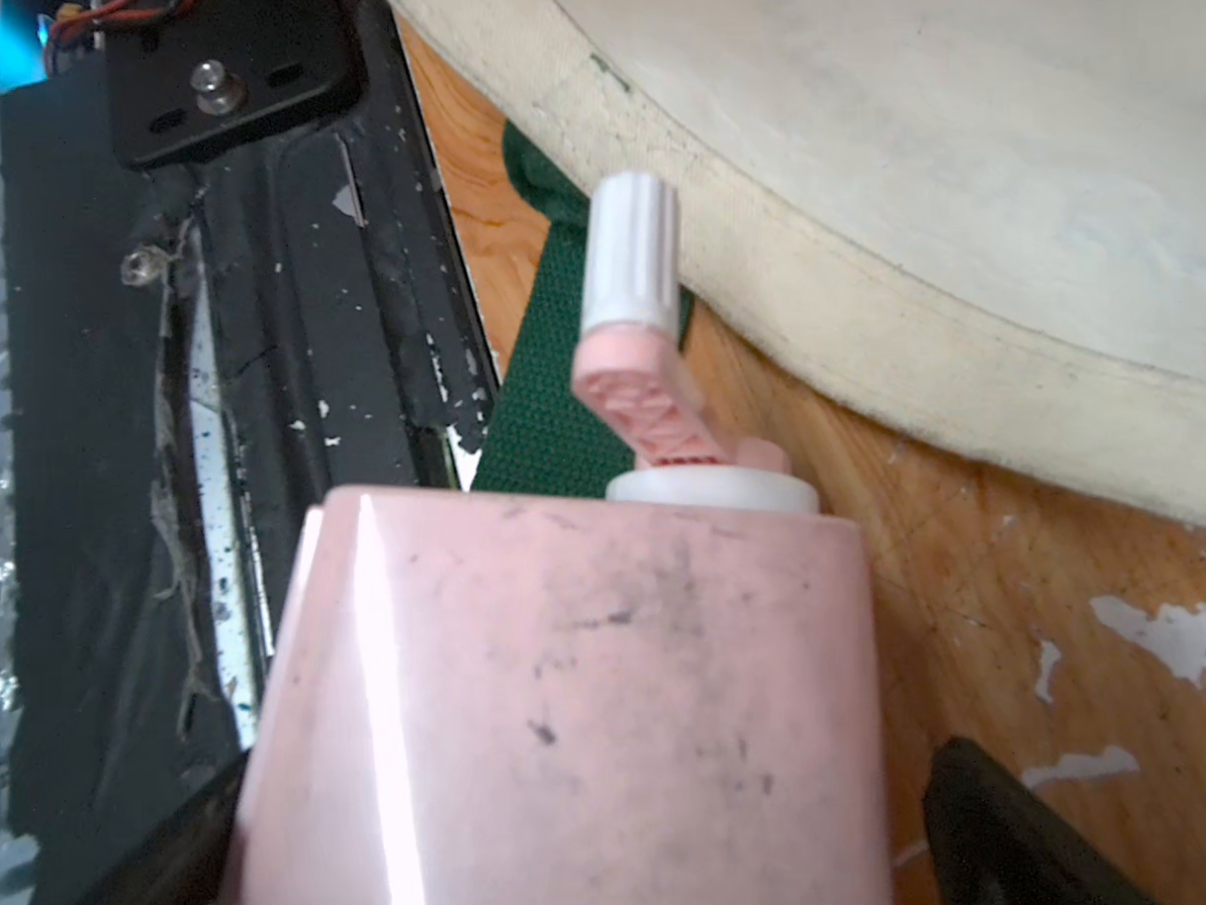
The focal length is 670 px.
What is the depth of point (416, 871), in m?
0.068
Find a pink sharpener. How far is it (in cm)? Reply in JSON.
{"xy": [563, 803], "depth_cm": 7.0}
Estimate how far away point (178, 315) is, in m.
0.171
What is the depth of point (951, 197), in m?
0.140
